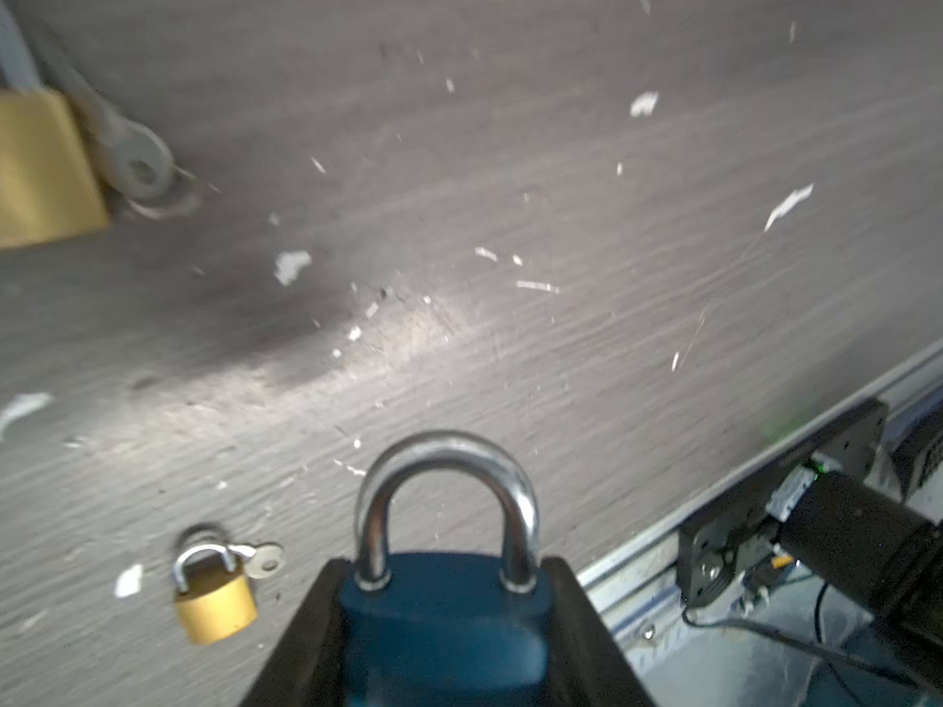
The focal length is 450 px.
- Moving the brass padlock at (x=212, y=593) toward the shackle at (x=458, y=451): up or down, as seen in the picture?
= up
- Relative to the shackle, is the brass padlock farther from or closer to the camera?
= farther
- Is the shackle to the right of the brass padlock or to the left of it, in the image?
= right
